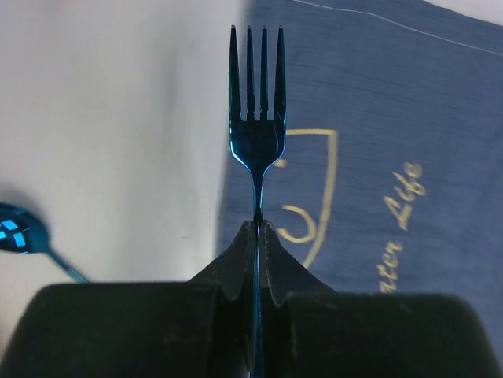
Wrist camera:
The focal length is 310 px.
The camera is 9.5 in above the work surface.
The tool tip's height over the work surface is 4.0 in.
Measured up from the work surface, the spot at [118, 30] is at 0.0 in.
